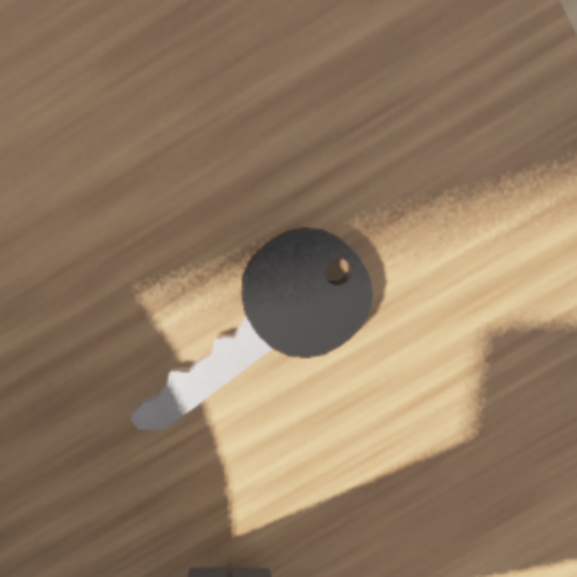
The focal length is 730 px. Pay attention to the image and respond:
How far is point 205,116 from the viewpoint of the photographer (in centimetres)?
10.5

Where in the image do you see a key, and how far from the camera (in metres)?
(274,318), 0.110 metres

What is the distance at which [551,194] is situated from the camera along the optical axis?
11.3cm

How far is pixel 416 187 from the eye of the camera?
0.364ft

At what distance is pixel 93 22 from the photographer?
0.100 metres

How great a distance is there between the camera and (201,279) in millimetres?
110
